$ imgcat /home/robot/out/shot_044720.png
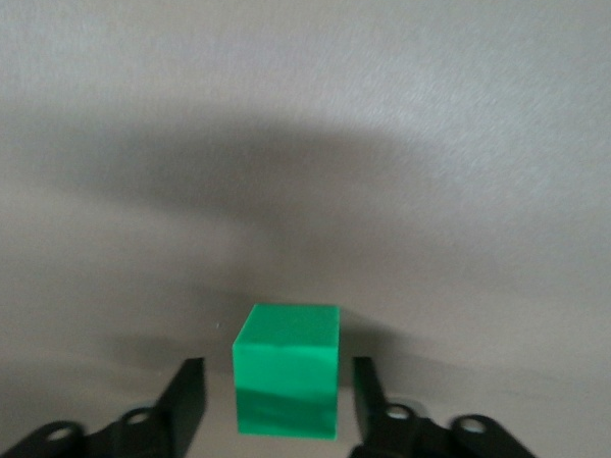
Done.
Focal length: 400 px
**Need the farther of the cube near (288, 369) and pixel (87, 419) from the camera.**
Pixel (87, 419) is the more distant one.

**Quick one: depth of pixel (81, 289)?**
It's about 15.8 cm away.

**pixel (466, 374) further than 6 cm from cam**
yes

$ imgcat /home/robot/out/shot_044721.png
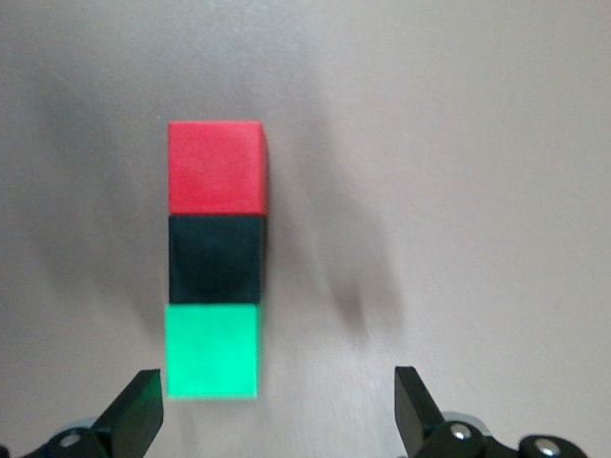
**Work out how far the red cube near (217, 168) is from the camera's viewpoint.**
About 14.3 cm.

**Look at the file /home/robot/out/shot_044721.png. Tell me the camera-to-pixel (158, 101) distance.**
Looks like 17.9 cm.

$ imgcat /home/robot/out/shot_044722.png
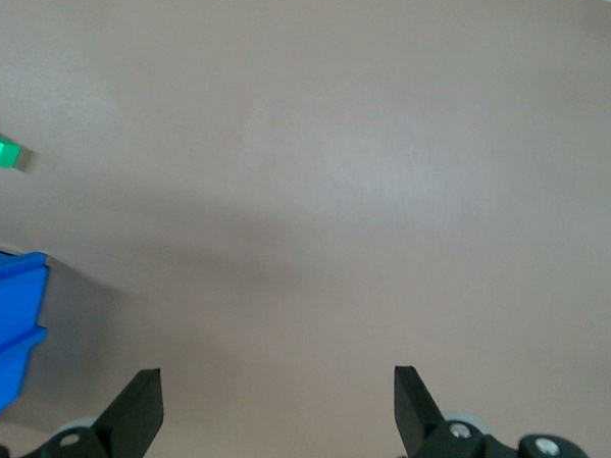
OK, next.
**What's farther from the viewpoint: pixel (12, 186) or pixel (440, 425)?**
Pixel (12, 186) is farther.

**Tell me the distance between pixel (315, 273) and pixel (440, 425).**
47.5 cm or so.

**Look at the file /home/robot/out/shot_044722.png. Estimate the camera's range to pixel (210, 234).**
Its depth is about 58.4 cm.

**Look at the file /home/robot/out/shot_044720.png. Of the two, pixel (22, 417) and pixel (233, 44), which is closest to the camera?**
That's pixel (233, 44).

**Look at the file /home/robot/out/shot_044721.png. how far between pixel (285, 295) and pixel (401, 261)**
About 5.6 cm.

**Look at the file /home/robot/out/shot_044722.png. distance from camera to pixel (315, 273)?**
Depth: 58.5 cm.

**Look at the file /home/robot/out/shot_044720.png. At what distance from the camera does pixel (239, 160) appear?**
Somewhere near 14.0 cm.

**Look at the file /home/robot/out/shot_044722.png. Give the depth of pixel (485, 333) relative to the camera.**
About 58.5 cm from the camera.

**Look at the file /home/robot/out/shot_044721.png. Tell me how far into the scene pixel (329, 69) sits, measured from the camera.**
It's roughly 18.2 cm from the lens.

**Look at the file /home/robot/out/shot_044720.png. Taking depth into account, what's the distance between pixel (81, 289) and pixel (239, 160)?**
The distance is about 8.5 cm.

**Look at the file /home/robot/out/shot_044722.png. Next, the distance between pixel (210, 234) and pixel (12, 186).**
Best guess: 30.9 cm.

